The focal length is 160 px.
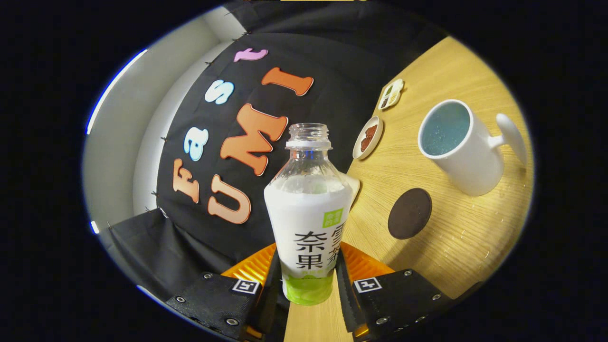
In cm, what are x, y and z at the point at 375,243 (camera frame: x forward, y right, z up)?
(22.7, 11.7, -13.2)

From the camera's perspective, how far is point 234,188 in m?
0.769

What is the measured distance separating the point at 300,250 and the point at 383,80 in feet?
3.264

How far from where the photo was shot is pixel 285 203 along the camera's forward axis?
82 mm

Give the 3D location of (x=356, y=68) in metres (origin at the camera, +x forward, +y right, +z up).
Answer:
(0.651, 0.281, 0.718)

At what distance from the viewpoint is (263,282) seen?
73mm

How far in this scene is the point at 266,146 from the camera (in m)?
0.718

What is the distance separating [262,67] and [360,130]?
73.4 centimetres

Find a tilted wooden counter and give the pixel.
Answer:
[456, 247]

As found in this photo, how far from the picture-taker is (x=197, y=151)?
772 millimetres

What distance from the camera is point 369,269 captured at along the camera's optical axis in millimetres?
86

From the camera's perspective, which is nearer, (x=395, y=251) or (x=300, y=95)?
(x=395, y=251)

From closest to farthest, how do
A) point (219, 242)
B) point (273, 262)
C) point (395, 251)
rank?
point (273, 262)
point (395, 251)
point (219, 242)

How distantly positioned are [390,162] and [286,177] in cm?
33.2

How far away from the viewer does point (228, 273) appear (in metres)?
0.077

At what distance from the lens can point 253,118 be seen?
708 millimetres

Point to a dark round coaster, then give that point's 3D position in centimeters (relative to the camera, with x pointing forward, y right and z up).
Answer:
(409,213), at (19.4, 15.3, -6.3)

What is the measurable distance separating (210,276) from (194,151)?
1.004 m

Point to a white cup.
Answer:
[463, 145]

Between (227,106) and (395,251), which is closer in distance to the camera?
(395,251)
